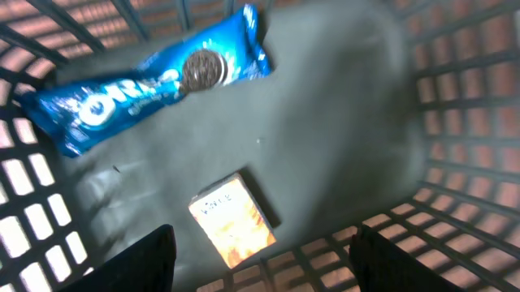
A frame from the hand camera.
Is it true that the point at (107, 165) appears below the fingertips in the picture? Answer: no
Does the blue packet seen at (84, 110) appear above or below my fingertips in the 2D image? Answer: above
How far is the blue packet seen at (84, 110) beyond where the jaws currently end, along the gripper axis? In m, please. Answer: 0.125 m
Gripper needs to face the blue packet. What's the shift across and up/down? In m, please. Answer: left: 0.139 m, up: 0.007 m
